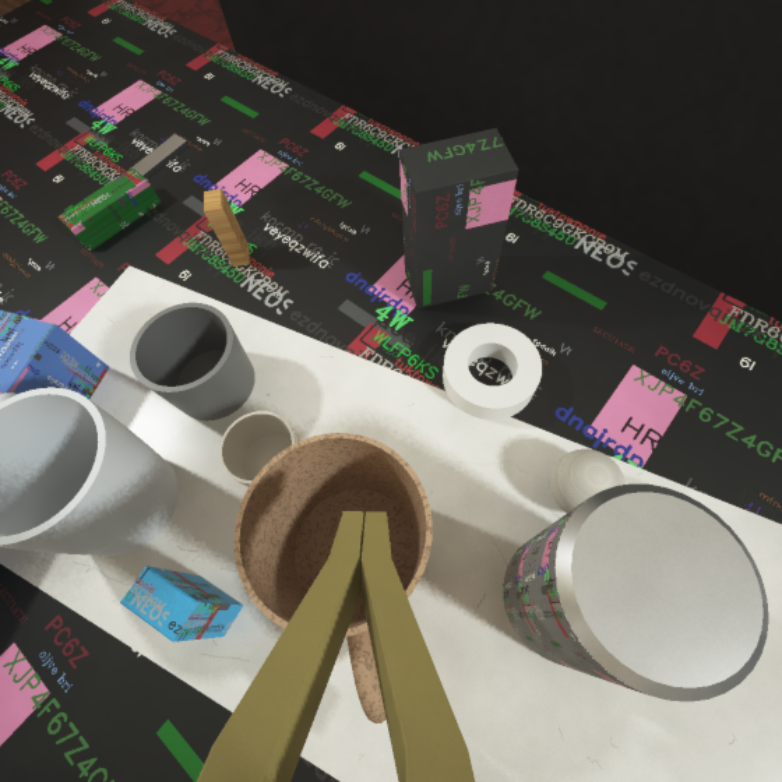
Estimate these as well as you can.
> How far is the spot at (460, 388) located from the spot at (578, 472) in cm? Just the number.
9
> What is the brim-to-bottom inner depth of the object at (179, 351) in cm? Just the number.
5
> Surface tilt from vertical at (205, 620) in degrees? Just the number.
0
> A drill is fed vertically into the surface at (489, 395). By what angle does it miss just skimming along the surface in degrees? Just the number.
90
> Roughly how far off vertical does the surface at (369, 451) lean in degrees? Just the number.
3
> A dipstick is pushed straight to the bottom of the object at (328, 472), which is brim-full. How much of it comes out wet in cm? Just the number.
8
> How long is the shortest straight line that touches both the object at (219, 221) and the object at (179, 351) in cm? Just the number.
7
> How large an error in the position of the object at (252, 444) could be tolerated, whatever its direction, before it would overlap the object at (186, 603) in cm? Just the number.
5
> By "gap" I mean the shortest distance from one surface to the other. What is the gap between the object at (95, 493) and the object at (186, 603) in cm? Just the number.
3
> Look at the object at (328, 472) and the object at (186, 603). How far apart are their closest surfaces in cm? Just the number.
3
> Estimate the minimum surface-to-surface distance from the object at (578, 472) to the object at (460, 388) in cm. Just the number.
4
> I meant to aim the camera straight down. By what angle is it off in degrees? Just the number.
26
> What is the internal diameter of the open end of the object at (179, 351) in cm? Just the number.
6
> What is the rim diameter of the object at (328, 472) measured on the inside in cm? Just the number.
8
